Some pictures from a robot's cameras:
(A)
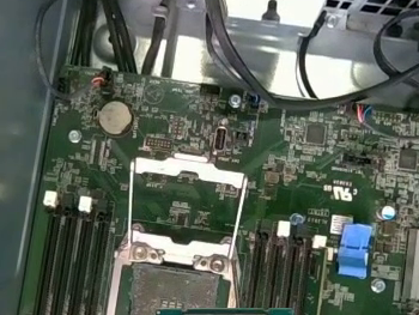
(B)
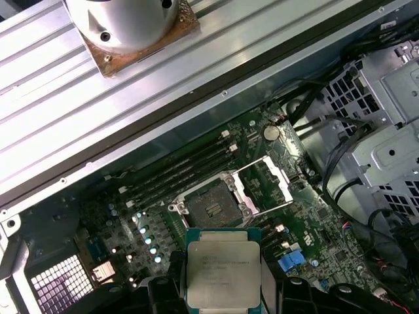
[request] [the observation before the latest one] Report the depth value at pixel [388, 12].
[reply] 30.8 centimetres
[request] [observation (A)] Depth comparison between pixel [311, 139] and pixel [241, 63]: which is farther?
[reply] pixel [311, 139]
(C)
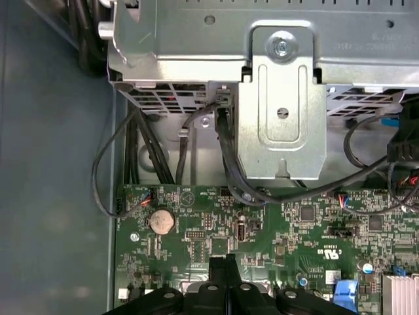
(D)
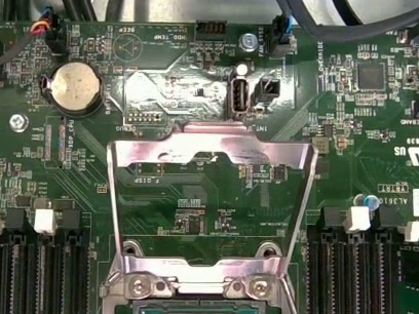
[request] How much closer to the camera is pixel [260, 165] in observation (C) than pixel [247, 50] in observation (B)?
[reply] 23.0 centimetres
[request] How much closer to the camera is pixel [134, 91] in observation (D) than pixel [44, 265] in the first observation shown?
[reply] 10.9 centimetres
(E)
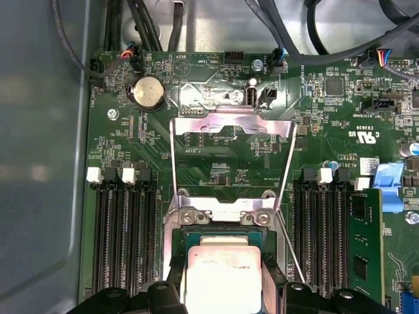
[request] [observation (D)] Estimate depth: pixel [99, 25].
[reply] 17.1 centimetres
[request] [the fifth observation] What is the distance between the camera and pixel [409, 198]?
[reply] 16.6 centimetres
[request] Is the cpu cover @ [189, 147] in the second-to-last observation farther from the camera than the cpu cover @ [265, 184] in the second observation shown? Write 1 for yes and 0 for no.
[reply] 0
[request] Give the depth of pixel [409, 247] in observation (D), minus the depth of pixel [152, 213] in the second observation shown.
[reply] -18.1 centimetres
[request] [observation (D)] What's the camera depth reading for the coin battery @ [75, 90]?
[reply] 16.1 centimetres
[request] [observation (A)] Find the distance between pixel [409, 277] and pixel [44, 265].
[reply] 21.5 centimetres
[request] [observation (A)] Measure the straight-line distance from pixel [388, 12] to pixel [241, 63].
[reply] 12.3 centimetres
